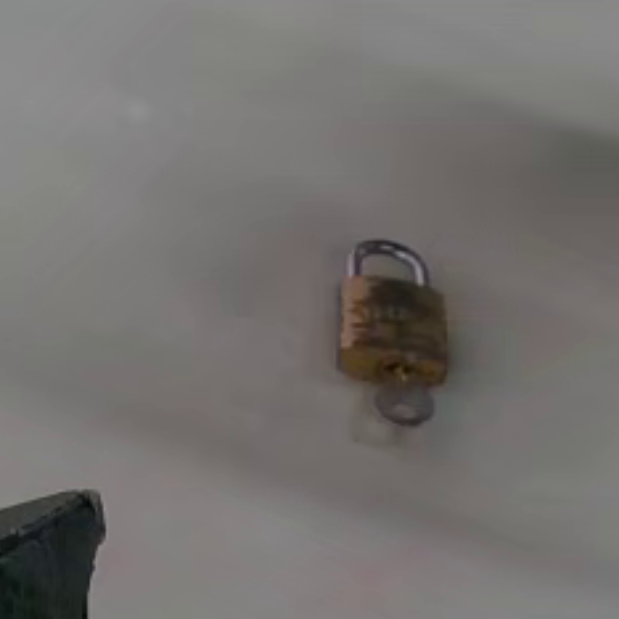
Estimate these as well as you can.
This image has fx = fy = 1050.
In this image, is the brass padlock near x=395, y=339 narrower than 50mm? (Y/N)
Y

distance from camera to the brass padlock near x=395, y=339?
approximately 214mm

